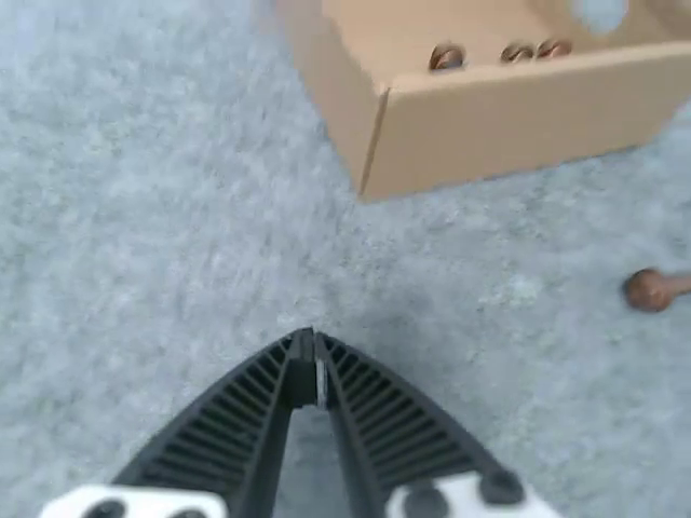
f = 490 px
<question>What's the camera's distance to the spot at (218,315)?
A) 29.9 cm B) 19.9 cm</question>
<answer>B</answer>
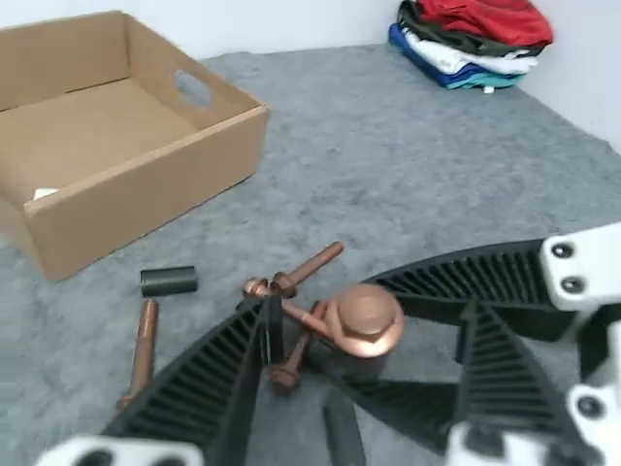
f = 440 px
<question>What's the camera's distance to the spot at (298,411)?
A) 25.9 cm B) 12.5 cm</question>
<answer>A</answer>
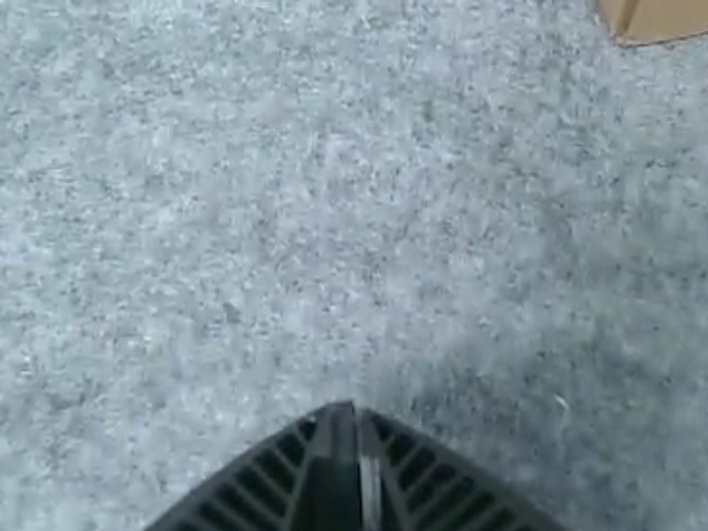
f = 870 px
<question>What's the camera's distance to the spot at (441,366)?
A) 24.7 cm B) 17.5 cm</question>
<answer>B</answer>
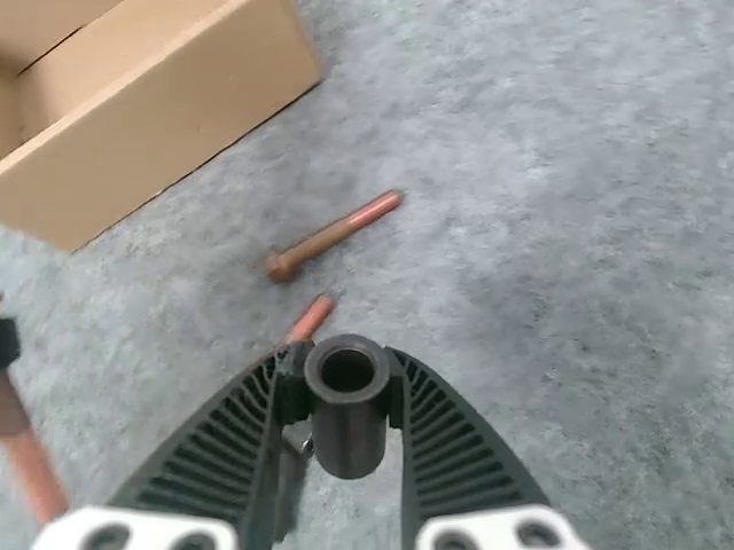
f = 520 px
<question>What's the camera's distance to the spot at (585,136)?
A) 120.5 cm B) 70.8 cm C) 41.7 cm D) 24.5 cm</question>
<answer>D</answer>
